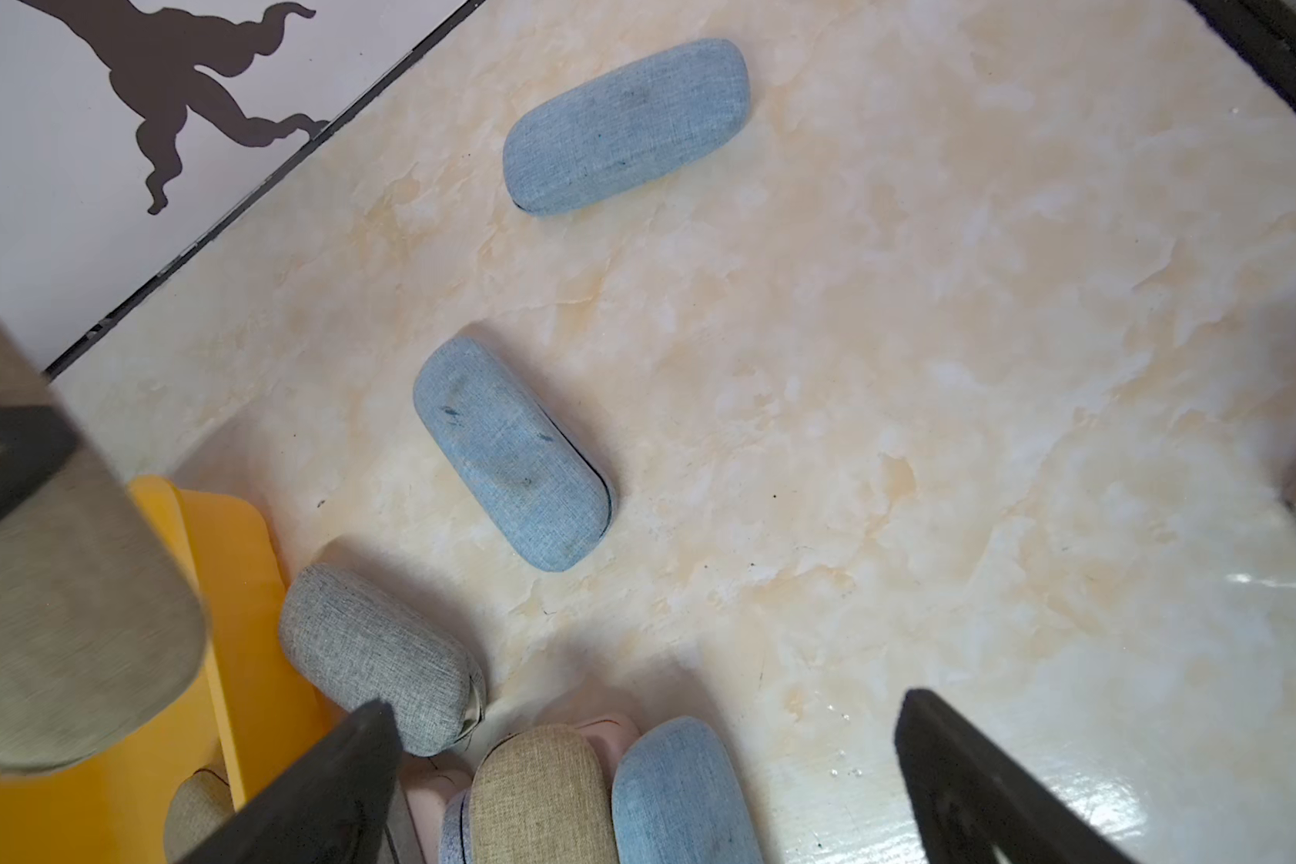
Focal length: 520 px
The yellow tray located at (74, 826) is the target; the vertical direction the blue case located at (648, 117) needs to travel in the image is down.
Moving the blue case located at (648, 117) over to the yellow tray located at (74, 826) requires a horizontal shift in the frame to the left.
